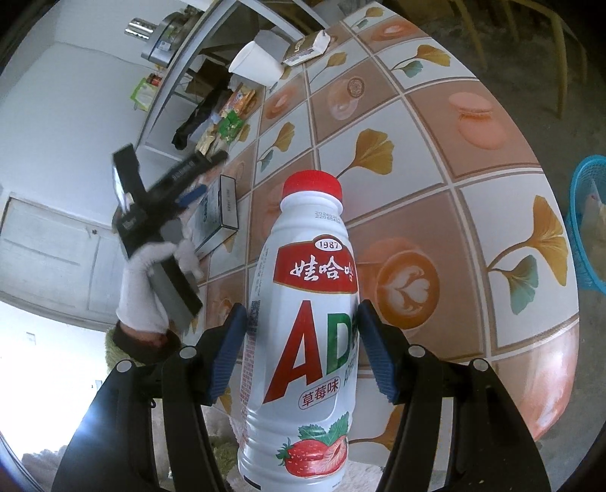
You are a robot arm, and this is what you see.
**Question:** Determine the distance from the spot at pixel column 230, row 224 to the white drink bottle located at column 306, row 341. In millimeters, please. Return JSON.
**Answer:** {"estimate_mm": 200}

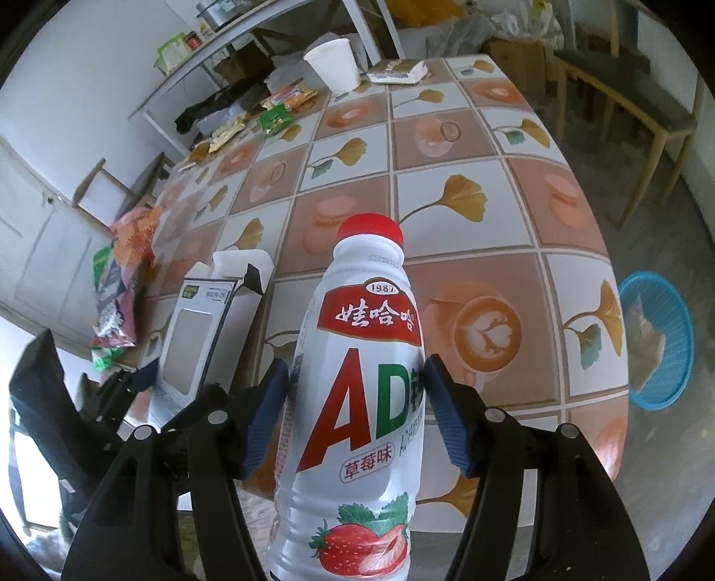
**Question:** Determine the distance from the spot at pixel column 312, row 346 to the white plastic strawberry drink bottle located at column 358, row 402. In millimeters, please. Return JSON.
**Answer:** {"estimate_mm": 31}

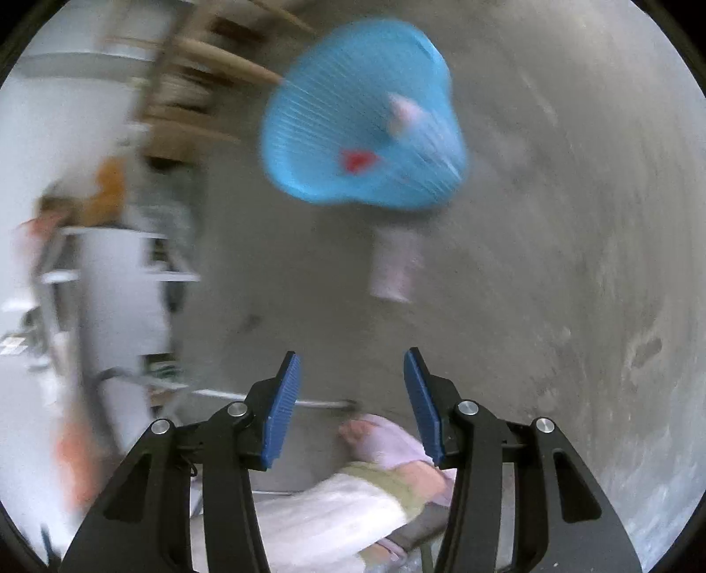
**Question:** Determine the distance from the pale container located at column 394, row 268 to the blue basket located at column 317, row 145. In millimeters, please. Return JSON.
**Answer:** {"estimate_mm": 233}

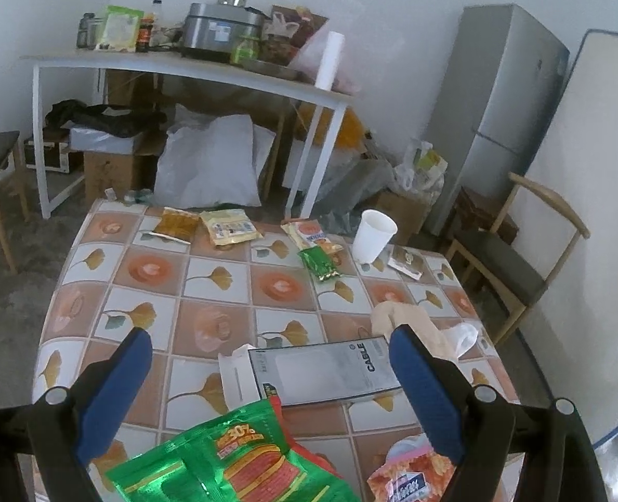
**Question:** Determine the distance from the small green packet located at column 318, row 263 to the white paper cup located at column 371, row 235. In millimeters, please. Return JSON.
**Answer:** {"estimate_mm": 120}

